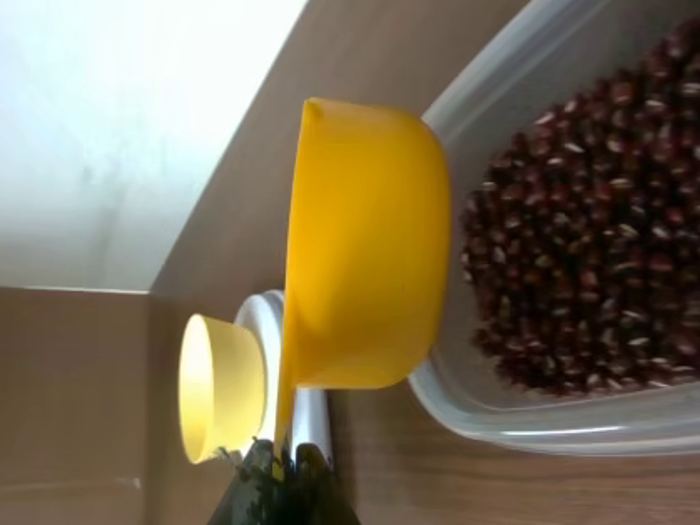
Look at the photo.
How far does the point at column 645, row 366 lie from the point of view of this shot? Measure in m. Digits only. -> 0.160
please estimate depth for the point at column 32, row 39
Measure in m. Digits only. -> 0.505
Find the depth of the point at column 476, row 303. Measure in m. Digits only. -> 0.208
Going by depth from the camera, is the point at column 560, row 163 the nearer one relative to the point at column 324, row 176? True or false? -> False.
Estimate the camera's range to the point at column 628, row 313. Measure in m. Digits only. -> 0.163
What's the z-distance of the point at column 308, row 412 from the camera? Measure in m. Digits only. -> 0.388
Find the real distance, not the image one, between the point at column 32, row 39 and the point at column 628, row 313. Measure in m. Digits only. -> 0.571
